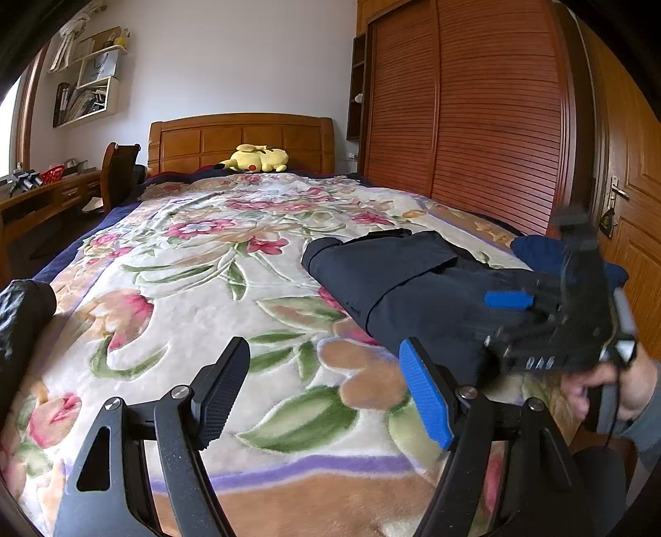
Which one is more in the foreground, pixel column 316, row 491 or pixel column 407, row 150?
Pixel column 316, row 491
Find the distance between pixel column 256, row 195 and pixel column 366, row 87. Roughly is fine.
1.2 m
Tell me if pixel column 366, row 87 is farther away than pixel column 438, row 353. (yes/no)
Yes
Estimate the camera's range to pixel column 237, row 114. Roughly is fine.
1.5 m
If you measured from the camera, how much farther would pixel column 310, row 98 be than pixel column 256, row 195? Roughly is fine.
0.6 m
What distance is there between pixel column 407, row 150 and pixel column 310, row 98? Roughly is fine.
1.0 m
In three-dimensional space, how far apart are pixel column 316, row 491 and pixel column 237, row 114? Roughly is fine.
2.1 m
